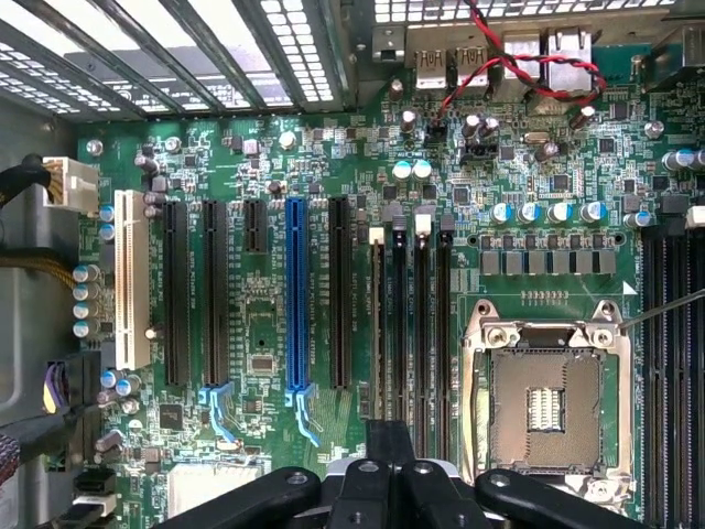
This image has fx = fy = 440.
The camera is separated from point (109, 111) by 20.9 centimetres.
The z-distance from the camera to point (431, 224) is 20.5 centimetres.
Point (387, 74) appears at a camera distance of 20.7 centimetres.
The camera sees point (116, 179) at a depth of 21.9 centimetres.
In camera coordinates, point (650, 68) has a depth of 19.3 centimetres.
Looking through the camera, point (285, 227) is about 20.4 centimetres away.
